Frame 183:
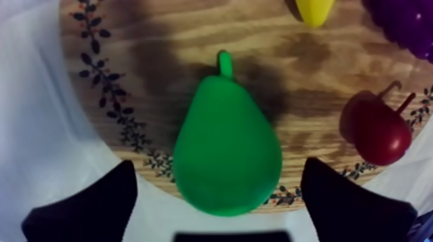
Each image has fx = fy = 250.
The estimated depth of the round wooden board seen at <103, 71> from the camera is sixteen centimetres.
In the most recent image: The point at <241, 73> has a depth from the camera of sixteen centimetres.
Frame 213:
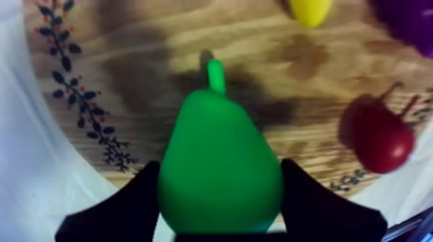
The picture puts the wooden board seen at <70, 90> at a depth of fourteen centimetres.
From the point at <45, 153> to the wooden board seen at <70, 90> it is seven centimetres.
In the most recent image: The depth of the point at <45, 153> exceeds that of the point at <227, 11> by five centimetres.
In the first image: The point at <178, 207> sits twenty-four centimetres from the camera.
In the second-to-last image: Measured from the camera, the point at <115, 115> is eighteen centimetres away.
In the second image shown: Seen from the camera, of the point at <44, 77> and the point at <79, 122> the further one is the point at <79, 122>.
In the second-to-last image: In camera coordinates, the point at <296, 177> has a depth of twenty centimetres.
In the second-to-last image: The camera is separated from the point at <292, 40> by fifteen centimetres.
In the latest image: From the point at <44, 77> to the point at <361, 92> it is twenty-one centimetres.
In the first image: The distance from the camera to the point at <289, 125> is eighteen centimetres.
